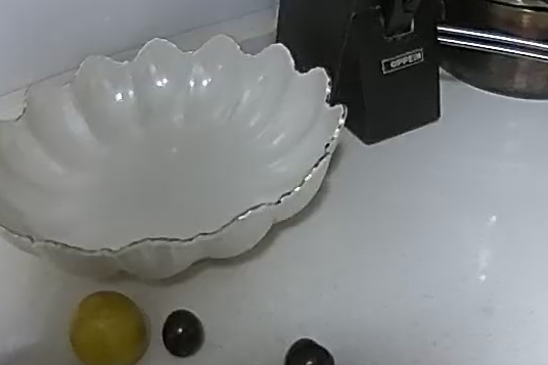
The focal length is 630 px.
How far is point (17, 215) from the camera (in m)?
0.428
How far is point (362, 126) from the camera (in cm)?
52.8
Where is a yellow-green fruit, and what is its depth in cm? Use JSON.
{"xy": [110, 327], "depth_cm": 35.3}
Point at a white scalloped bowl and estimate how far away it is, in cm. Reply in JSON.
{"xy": [162, 162], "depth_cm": 51.9}
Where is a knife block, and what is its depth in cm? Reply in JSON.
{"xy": [332, 4], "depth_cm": 47.9}
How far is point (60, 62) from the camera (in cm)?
53.7
